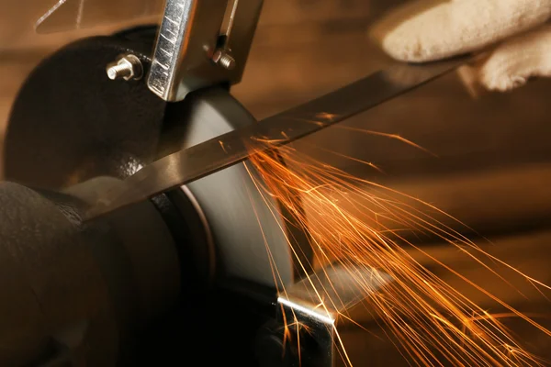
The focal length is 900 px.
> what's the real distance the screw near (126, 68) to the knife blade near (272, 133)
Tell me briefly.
Estimated: 8.7 centimetres.
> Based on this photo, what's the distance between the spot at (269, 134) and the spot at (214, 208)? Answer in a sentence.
I'd say 5.2 centimetres.
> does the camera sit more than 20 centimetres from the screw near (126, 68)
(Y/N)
Y.
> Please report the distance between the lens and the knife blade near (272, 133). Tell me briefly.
46.2 centimetres.
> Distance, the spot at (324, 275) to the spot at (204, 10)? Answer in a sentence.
It's about 14.6 centimetres.
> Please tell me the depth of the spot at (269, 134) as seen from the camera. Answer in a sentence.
The depth is 46.1 centimetres.
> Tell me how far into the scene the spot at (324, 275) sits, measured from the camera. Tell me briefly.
Close to 44.7 centimetres.
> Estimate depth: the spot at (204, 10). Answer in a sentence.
That's 45.0 centimetres.
